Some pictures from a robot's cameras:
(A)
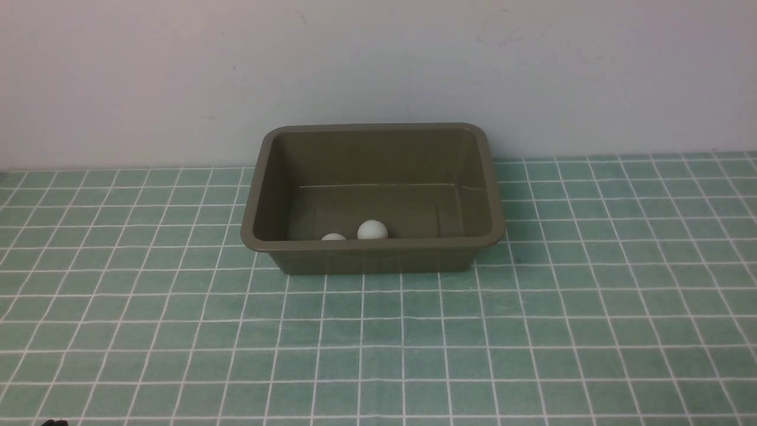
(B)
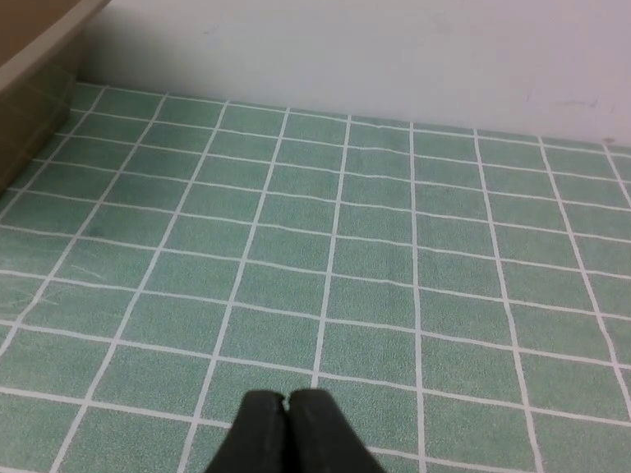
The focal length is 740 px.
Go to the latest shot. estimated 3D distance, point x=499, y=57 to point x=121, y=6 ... 29cm.
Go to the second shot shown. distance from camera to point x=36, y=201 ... 43cm.
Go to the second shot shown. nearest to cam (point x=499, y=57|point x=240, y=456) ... Point x=240, y=456.
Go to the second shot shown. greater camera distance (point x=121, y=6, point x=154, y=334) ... Point x=121, y=6.
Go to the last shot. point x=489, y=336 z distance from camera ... 40cm.
